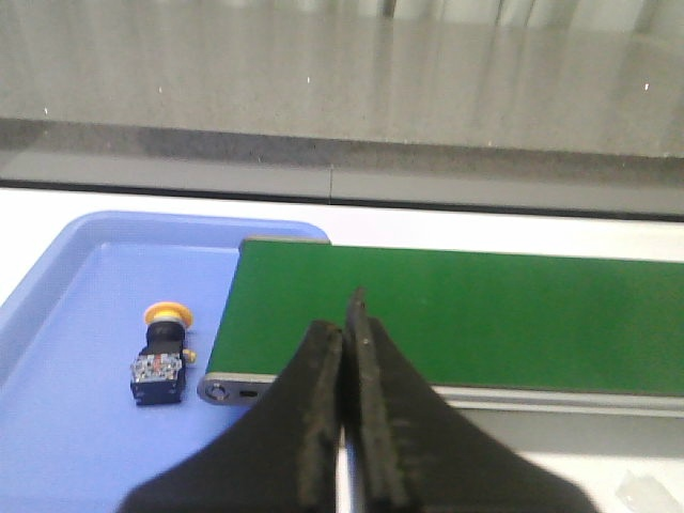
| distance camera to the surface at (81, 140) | 58.6 cm |
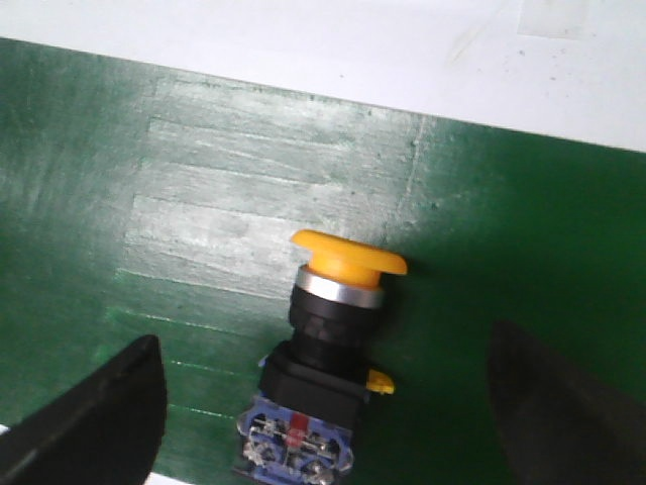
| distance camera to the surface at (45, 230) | 19.8 cm |
